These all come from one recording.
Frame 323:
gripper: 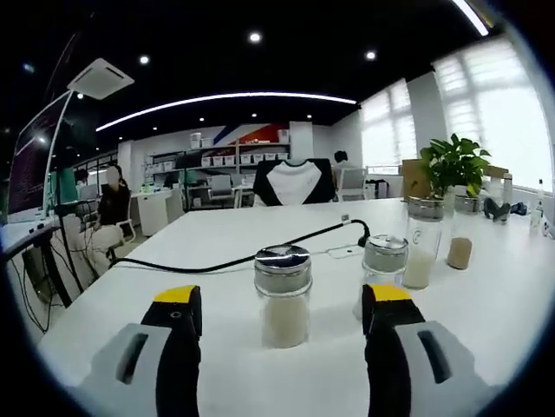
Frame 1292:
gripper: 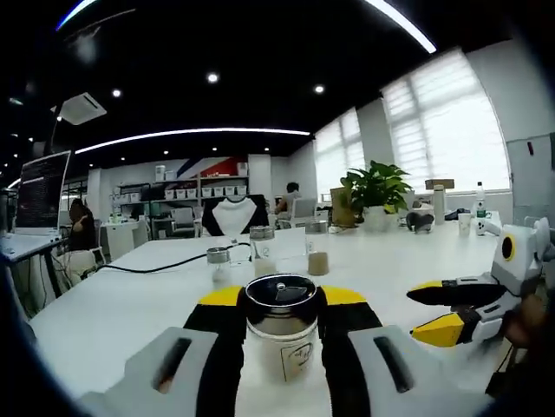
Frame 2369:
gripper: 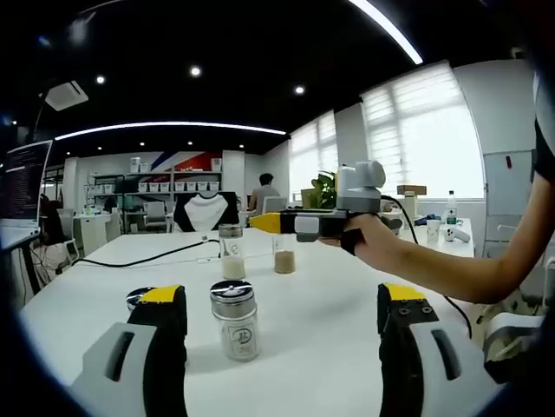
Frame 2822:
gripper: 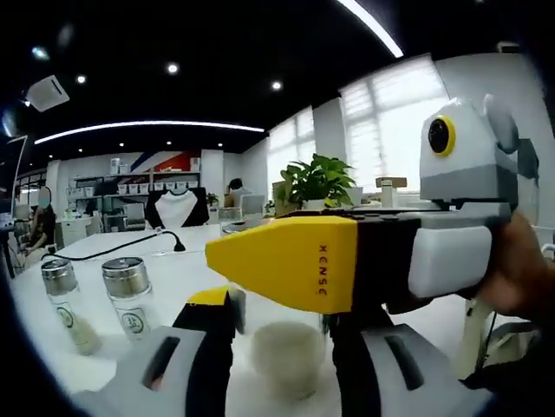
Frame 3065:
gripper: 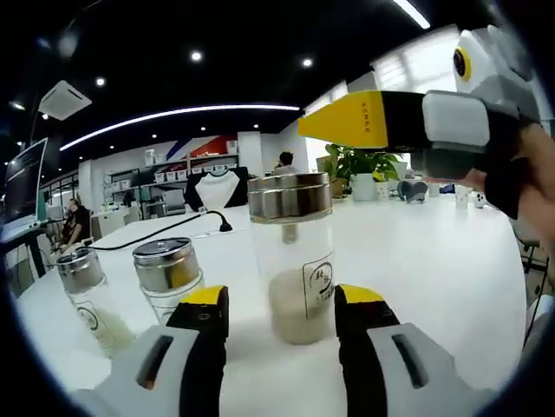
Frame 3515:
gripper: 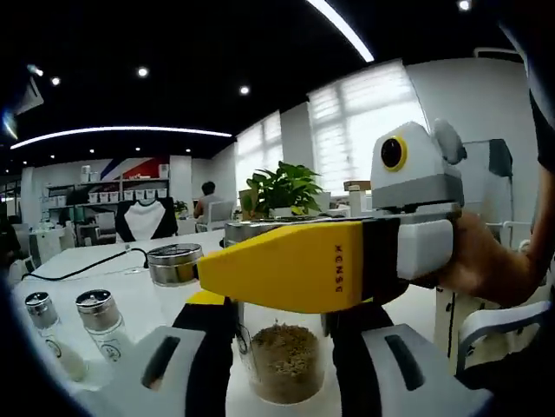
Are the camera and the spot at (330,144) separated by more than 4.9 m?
no
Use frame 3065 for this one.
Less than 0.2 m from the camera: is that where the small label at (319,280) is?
yes
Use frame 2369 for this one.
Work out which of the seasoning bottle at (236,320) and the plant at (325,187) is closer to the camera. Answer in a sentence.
Between the seasoning bottle at (236,320) and the plant at (325,187), the lens is nearest to the seasoning bottle.
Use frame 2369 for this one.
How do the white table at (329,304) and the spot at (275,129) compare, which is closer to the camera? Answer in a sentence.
Weighing the white table at (329,304) against the spot at (275,129) for camera distance, the nearer is the white table at (329,304).
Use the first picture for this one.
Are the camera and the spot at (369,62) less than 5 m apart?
yes
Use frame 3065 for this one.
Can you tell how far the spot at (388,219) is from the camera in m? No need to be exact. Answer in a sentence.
The z-distance from the camera to the spot at (388,219) is 0.4 m.
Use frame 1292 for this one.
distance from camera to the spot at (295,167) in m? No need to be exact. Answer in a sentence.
From the lens, the spot at (295,167) is about 5.6 m away.
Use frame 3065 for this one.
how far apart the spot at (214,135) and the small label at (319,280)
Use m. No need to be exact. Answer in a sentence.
Between the spot at (214,135) and the small label at (319,280), the distance is 5.5 m.
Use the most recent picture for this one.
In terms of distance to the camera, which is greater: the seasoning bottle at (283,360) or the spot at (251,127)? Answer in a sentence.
When the seasoning bottle at (283,360) and the spot at (251,127) are compared by camera distance, the farther is the spot at (251,127).
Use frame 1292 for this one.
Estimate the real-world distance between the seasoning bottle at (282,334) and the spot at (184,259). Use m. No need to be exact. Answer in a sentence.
The spot at (184,259) lies at a distance from the seasoning bottle at (282,334) of about 0.6 m.
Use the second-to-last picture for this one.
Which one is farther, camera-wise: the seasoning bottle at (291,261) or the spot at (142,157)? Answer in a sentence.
Of the seasoning bottle at (291,261) and the spot at (142,157), the one with the larger depth is the spot at (142,157).
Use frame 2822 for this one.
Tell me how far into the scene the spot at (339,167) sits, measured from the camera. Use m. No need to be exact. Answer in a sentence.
The depth at the spot at (339,167) is 0.8 m.
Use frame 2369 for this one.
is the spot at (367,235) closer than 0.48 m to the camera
yes
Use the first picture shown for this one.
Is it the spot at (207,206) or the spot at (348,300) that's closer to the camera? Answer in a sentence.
From the camera's viewpoint, the closer of the spot at (207,206) and the spot at (348,300) is the spot at (348,300).
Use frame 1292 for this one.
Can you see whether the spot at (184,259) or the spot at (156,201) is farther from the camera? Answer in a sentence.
Measured from the camera, the farther of the spot at (184,259) and the spot at (156,201) is the spot at (156,201).
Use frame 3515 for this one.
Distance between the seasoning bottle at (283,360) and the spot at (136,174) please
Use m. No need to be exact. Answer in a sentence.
As the crow flies, the seasoning bottle at (283,360) to the spot at (136,174) is 5.4 m.
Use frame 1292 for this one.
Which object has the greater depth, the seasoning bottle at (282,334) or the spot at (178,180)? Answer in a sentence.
From the camera's viewpoint, the farther of the seasoning bottle at (282,334) and the spot at (178,180) is the spot at (178,180).
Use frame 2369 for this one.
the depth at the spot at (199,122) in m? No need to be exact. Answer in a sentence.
The estimated depth of the spot at (199,122) from the camera is 3.1 m.
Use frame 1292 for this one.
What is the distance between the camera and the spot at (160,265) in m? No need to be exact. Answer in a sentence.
Along the camera's viewing axis, the spot at (160,265) is 0.5 m out.
